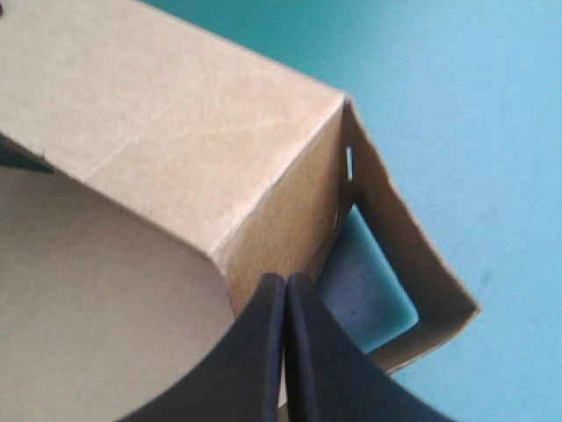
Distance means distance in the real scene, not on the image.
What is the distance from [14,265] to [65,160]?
0.29 meters

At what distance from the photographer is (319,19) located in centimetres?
43.3

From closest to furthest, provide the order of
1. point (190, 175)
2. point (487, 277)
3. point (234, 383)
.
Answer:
point (234, 383)
point (190, 175)
point (487, 277)

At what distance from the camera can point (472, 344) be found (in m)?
0.35

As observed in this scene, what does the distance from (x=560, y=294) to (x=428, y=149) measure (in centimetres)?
15.6

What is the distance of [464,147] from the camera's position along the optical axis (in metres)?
0.39

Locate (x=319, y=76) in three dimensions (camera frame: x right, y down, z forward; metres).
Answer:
(0.038, -0.111, 0.420)

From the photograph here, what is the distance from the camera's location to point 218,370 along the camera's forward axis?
0.240 ft

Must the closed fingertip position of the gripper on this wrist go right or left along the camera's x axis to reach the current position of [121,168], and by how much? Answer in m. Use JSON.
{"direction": "left", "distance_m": 0.063}

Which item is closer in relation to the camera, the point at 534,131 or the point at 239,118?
the point at 239,118

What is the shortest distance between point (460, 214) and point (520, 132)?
9.1 centimetres

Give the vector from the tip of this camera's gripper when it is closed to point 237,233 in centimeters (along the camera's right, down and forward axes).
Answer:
(-1.7, -1.7, 3.3)

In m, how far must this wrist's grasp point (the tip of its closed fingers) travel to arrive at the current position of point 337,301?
0.25

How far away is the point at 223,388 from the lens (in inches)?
2.66

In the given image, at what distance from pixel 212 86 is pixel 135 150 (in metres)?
0.05

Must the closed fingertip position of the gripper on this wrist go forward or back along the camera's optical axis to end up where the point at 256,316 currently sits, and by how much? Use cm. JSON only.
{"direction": "back", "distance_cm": 2.9}

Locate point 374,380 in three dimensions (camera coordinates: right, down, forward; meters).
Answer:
(0.015, 0.031, 0.071)

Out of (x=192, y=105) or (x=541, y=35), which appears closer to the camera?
(x=192, y=105)

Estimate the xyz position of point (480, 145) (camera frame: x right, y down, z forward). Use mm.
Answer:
(176, -40, 384)

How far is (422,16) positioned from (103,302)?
0.40 meters

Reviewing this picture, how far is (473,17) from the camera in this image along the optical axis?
41.2 centimetres

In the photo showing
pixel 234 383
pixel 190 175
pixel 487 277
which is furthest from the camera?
pixel 487 277

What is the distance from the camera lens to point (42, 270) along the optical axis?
399 mm

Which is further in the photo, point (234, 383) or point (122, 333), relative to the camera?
point (122, 333)

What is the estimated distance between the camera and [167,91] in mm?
193

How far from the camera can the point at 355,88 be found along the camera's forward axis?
16.22 inches

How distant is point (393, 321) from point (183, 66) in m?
0.26
